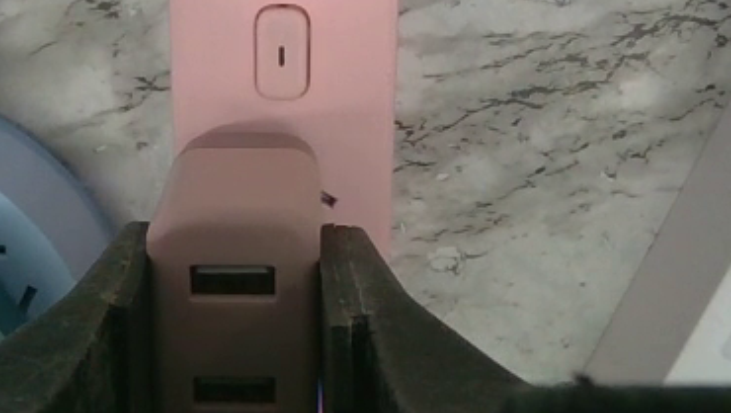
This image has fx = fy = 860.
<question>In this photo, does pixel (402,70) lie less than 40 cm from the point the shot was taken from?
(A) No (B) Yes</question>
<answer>(B) Yes</answer>
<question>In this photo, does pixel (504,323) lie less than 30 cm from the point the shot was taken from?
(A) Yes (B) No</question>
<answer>(A) Yes</answer>
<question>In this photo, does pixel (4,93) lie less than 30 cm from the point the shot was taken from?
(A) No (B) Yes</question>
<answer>(B) Yes</answer>
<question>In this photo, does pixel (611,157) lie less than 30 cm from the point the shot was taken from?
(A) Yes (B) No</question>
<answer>(A) Yes</answer>
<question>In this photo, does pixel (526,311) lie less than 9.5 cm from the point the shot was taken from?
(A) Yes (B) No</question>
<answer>(B) No</answer>
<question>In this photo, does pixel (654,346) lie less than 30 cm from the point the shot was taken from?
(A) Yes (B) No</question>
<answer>(A) Yes</answer>
